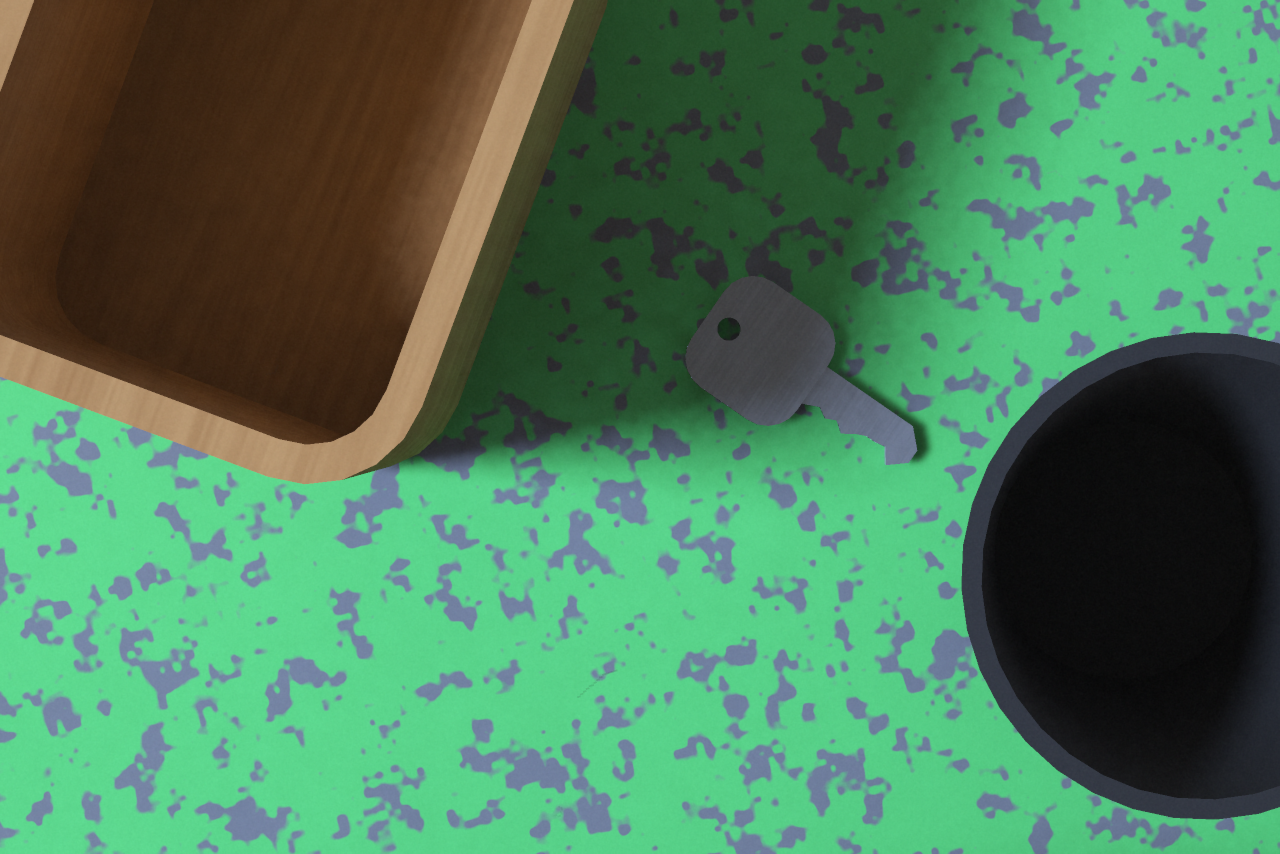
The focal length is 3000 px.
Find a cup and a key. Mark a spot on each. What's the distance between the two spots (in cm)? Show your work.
Cup: pixel (1140, 576), depth ~ 51.5 cm
Key: pixel (785, 367), depth ~ 51.5 cm
Gap in the image plane ~ 7.1 cm
Depth gap = 51.5 - 51.5 = 0.0 cm
Total distance = sqrt(gap in the image plane**2 + depth gap**2) = sqrt(7.1**2 + 0.0**2) = 7.1 cm
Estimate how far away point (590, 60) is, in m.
0.518
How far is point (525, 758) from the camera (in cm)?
51.9
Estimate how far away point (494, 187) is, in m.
0.433
